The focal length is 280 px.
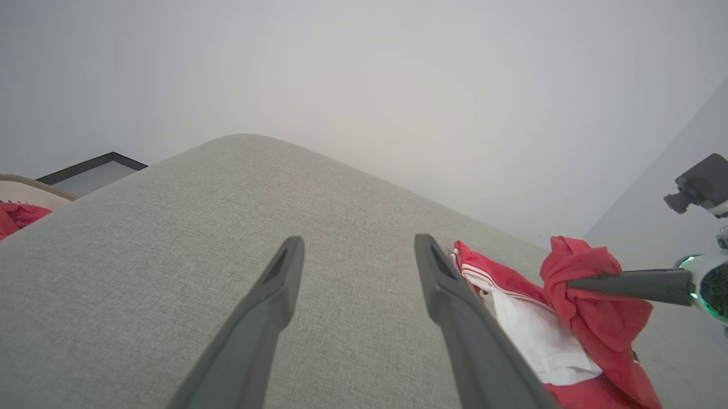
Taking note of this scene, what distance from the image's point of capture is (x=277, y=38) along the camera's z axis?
2.111 ft

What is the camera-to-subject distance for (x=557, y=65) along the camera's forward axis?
56.8 cm

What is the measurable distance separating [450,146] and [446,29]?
257mm

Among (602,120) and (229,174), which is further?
(602,120)

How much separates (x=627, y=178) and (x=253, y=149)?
83.8cm

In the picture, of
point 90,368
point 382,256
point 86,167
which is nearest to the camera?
point 90,368

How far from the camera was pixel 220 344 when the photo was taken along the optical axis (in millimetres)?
60

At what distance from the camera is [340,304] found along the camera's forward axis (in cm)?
25.4

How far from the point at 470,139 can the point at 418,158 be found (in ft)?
0.436

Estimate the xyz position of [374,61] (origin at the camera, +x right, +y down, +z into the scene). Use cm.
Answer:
(2.5, -30.6, 62.9)

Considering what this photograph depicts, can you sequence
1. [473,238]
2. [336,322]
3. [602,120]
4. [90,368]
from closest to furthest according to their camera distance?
[90,368], [336,322], [473,238], [602,120]

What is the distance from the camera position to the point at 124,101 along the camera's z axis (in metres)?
0.804

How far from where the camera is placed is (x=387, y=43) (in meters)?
0.606

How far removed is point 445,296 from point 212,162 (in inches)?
15.92

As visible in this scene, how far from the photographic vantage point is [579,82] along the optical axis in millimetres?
576

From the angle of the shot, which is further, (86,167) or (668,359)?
(86,167)

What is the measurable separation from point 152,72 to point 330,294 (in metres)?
0.850

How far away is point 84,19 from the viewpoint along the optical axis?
683 millimetres

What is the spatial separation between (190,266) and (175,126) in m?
0.749

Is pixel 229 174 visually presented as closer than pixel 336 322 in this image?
No

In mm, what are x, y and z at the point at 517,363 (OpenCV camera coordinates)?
(33, 35, 57)

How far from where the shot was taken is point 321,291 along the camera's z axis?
0.259m

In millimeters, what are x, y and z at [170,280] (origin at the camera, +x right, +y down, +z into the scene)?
(-157, 69, 224)
